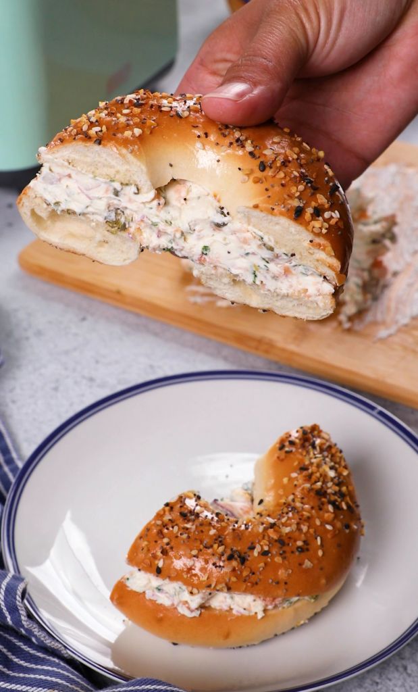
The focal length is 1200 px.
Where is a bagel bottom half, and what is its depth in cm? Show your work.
Pixel: (214, 619)
Edge pixels: (114, 605), (324, 607)
Apparent size = √((324 - 114)² + (607 - 605)²) = 210 px
Physical size ≈ 7.4 cm
Distance = focal length · physical size / apparent size = 1200 · 7.4 / 210 = 42.3 cm
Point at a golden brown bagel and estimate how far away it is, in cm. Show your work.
Pixel: (198, 200)
Edge pixels: (40, 153), (350, 247)
Apparent size = √((350 - 40)² + (247 - 153)²) = 324 px
Physical size ≈ 11.3 cm
Distance = focal length · physical size / apparent size = 1200 · 11.3 / 324 = 41.9 cm
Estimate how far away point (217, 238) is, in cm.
42.4
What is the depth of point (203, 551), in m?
0.430
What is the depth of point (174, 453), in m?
0.518
